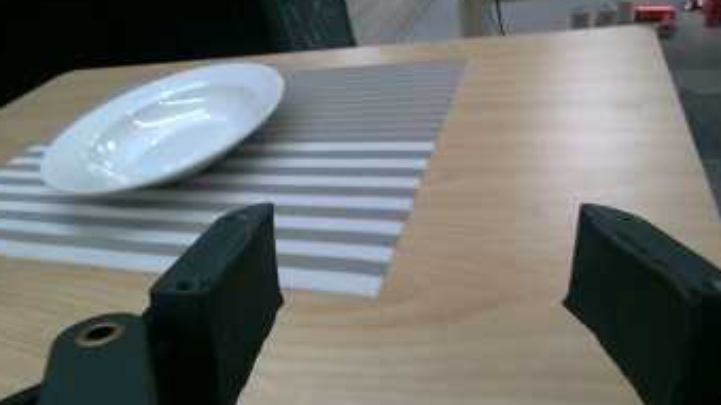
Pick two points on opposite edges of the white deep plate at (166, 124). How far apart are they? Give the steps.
Actual span ≈ 20.0 cm
Opposite edges: (41, 170), (282, 90)
Span in the image = √((282 - 41)² + (170 - 90)²) = 254 px
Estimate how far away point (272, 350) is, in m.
0.234
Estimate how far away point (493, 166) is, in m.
0.315
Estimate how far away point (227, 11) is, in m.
1.460
